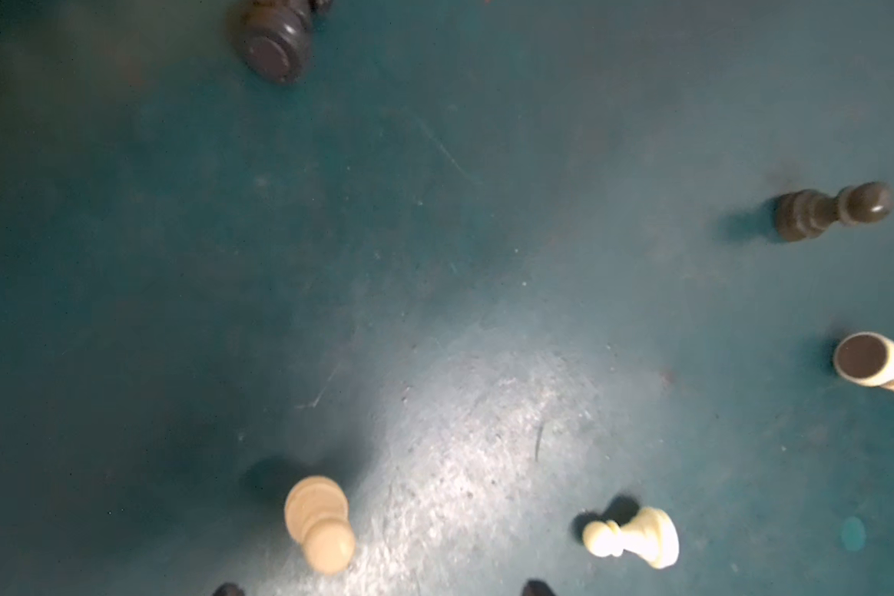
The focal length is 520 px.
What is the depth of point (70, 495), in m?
0.120
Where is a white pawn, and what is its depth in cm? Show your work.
Location: (650, 538)
Edges: (586, 524), (678, 543)
Span in pixels = √((678 - 586)² + (543 - 524)²) = 94 px
Physical span ≈ 2.5 cm
Distance = focal length × physical span / span in pixels = 520 × 2.5 / 94 = 13.8 cm
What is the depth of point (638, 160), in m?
0.156
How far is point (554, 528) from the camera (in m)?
0.151
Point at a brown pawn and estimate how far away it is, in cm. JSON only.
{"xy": [809, 211], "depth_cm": 16.0}
